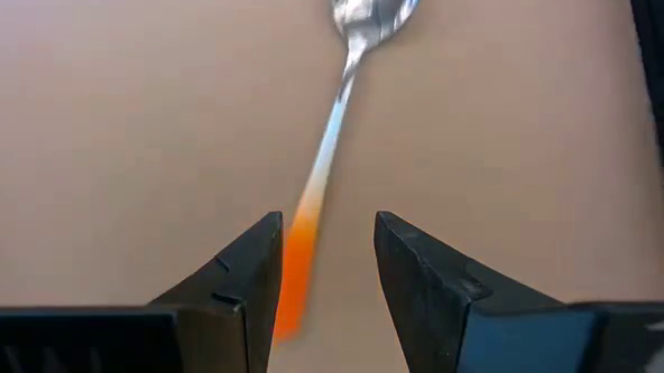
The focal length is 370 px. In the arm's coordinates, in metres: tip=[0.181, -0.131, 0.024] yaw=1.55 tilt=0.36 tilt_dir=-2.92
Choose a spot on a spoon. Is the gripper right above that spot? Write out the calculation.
Spoon: at (338, 115)
Where the gripper would land: (336, 212)
Gap right in the picture: about 0.001 m
Gap up in the picture: about 0.043 m
Picture right, in the arm's axes = (cos(yaw), sin(yaw)) = (cos(1.55), sin(1.55)) = (0.021, 1.000)
Picture up, in the arm's axes = (-sin(yaw), cos(yaw)) = (-1.000, 0.021)
Move = gap right * picture right + gap up * picture up = 0.001 * (0.021, 1.000) + 0.043 * (-1.000, 0.021) = (-0.043, 0.002) m
New position = tip + move = (0.181, -0.131) + (-0.043, 0.002) = (0.138, -0.129) m
Length of the move = sqrt((-0.043)^2 + 0.002^2) = 0.043 m
Lined up (within 0.02 m)? 0.043 >= 0.02, so no
